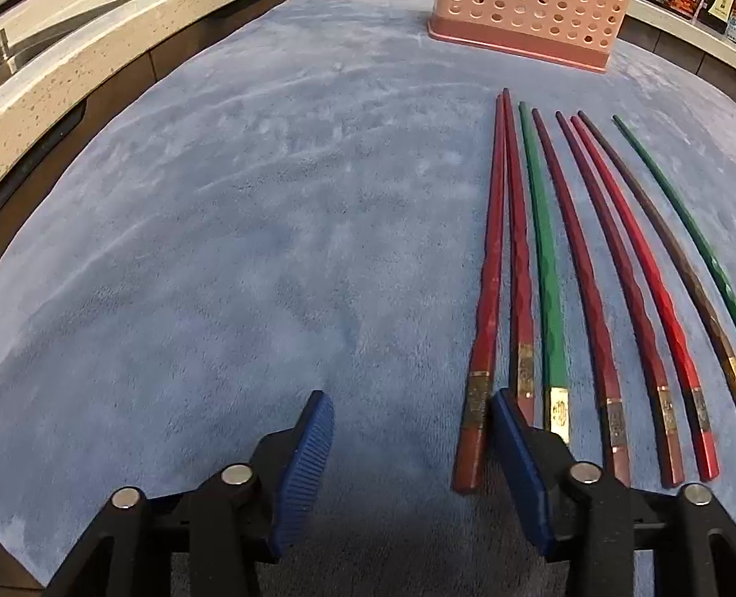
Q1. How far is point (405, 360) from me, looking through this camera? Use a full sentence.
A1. The depth of point (405, 360) is 0.132 meters.

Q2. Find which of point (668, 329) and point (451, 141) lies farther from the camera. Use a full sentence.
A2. Between point (668, 329) and point (451, 141), the object deeper in the scene is point (451, 141).

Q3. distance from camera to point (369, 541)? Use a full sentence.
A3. In this image, the depth of point (369, 541) is roughly 0.100 meters.

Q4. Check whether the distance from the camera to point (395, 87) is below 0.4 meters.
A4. yes

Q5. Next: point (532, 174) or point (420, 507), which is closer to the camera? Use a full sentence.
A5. Comparing how far point (532, 174) and point (420, 507) are from the camera, the nearer is point (420, 507).

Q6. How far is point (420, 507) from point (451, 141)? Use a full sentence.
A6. Point (420, 507) and point (451, 141) are 0.180 meters apart.

